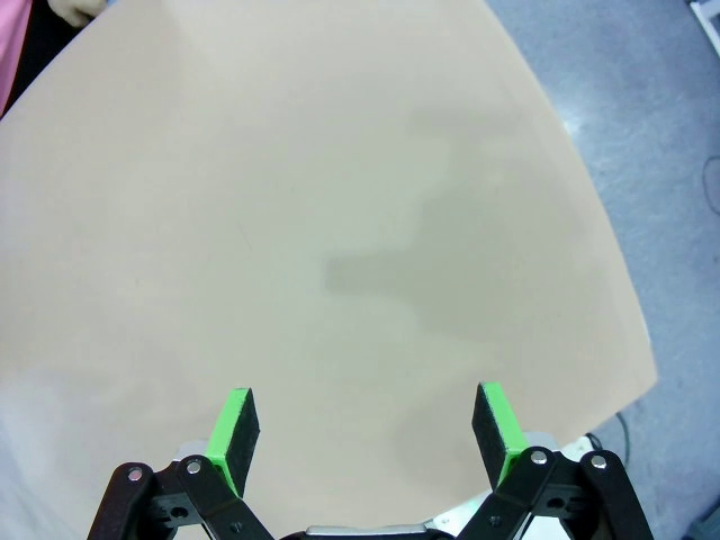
Range to the spot at <510, 156> (inches)?
Answer:
11.7 inches
How distant is the spot at <416, 128> from the spot at <134, 405> (inches)?
Answer:
14.1 inches
Given the spot at <416, 128> and the spot at <428, 479>, return the one farther from the camera.
Answer:
the spot at <428, 479>
Depth estimate for the spot at <178, 169>, please. Report lengths in inches.
Answer:
12.0 inches
What's the range from the camera to the spot at <306, 396> (inches)?
Answer:
13.2 inches
What is the true 3D distance from the spot at <306, 396> to the spot at <494, 365> (inches)?
Answer:
6.3 inches
Range to the spot at <134, 405> (inches)?
Answer:
13.5 inches
Quick one: depth of the spot at <494, 365> (inches)?
Answer:
12.8 inches
